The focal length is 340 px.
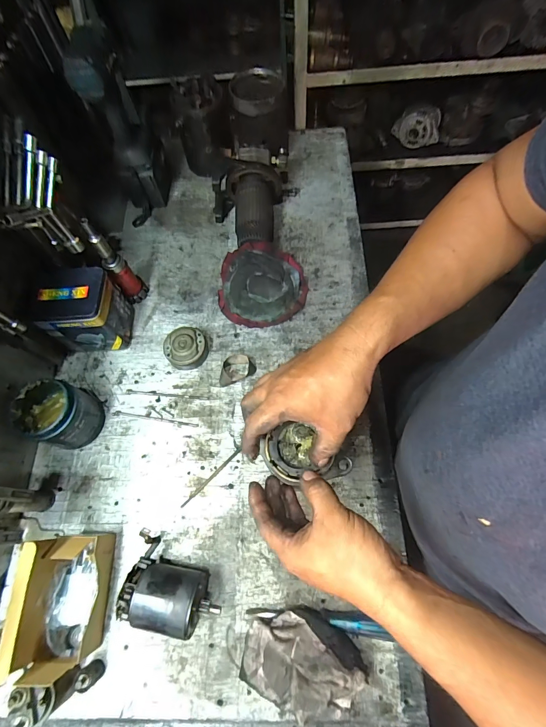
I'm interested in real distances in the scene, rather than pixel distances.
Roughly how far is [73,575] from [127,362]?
0.328 meters

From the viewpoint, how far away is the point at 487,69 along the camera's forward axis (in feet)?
4.294

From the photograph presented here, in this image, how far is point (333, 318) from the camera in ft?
2.127

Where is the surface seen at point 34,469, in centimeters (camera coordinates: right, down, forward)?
(-39.0, 17.4, 56.3)

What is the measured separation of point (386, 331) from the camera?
1.012 feet

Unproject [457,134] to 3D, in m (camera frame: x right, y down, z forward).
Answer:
(0.825, -1.026, 1.543)

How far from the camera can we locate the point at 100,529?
52.2 cm

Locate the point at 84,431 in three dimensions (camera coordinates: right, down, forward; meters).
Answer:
(-0.295, 0.106, 0.539)

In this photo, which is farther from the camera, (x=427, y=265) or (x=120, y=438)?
(x=120, y=438)

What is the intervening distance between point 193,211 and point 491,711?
0.848 metres

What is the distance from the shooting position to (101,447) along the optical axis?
569 mm

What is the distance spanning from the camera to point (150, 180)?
69.6 cm

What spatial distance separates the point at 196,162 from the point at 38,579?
31.58 inches

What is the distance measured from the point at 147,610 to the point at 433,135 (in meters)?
1.906

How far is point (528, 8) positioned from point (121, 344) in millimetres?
1808

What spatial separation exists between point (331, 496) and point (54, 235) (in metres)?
0.535

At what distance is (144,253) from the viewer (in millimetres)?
717

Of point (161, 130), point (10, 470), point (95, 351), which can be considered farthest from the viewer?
point (161, 130)

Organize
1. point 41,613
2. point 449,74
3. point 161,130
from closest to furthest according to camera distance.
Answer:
point 41,613 < point 449,74 < point 161,130

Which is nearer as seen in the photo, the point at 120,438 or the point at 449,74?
the point at 120,438

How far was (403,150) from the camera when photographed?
151.3 centimetres

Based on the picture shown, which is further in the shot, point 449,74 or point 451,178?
point 451,178

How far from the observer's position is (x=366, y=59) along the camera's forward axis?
1165 mm
